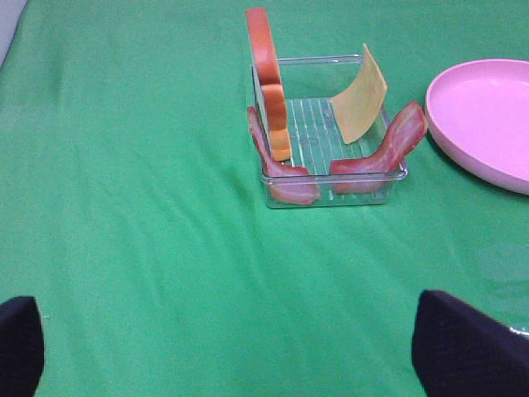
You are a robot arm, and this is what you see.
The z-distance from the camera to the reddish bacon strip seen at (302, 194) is 44.4 cm.
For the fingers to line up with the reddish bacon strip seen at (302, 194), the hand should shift 7.7 cm right.
